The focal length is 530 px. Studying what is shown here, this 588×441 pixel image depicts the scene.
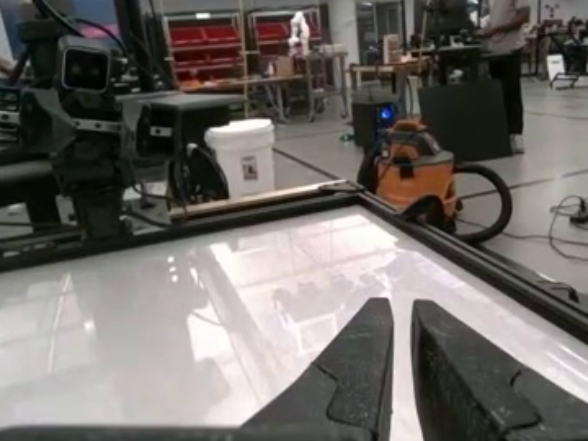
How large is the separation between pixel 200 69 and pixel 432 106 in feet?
7.747

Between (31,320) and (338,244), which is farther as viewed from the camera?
(338,244)

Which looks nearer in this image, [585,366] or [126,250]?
[585,366]

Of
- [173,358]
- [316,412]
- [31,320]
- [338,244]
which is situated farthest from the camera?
[338,244]

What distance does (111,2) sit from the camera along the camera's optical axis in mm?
953

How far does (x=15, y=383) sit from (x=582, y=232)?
2988mm

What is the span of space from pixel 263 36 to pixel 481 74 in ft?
7.004

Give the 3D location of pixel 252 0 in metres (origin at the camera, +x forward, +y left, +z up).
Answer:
(5.090, 0.380, 2.079)

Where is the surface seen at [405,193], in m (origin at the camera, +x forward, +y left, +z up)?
(2.798, -0.606, 0.144)

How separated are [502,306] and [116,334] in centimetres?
35.7

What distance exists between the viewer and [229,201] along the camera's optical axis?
843mm

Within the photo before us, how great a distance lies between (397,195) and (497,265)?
2.300 meters

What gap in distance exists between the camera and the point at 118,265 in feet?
2.242

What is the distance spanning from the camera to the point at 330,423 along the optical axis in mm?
58

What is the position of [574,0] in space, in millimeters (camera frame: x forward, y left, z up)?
(5227, -2918, 2295)

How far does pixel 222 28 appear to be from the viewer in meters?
5.020

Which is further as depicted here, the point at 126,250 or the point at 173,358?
the point at 126,250

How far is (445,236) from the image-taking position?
2.060 feet

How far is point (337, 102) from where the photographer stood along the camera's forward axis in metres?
5.244

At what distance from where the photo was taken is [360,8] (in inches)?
203.40

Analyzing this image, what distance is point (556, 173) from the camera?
11.584 feet

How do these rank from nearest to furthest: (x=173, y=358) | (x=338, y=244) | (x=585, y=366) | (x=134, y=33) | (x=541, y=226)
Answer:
(x=585, y=366)
(x=173, y=358)
(x=338, y=244)
(x=134, y=33)
(x=541, y=226)

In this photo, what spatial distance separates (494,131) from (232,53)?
255.9cm
